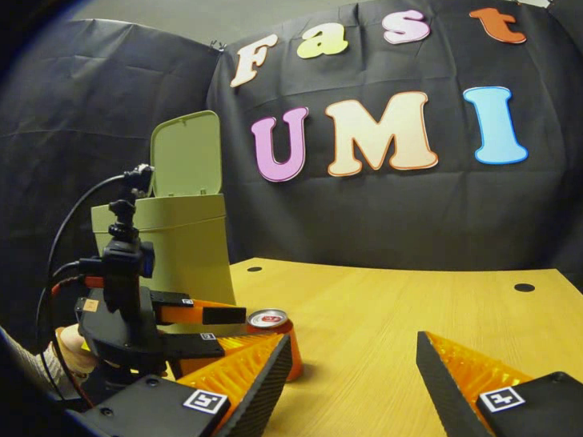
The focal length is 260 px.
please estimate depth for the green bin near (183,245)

0.358 meters, roughly.

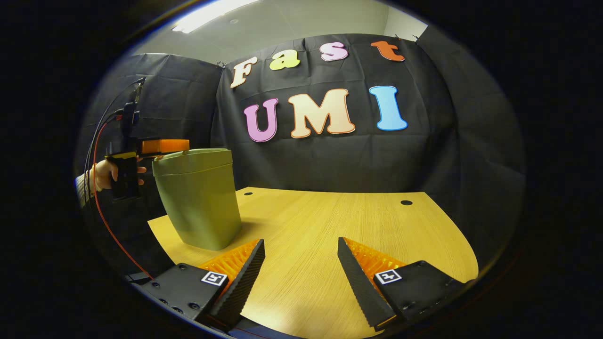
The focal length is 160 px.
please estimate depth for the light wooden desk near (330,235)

0.407 meters, roughly.

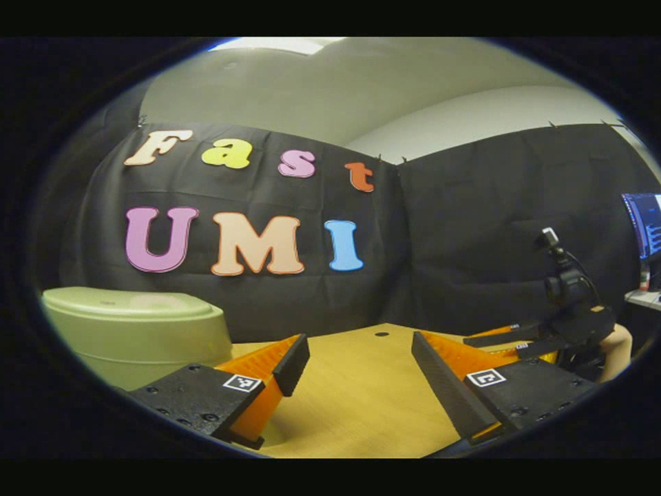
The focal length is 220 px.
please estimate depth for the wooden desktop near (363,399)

0.353 meters, roughly.

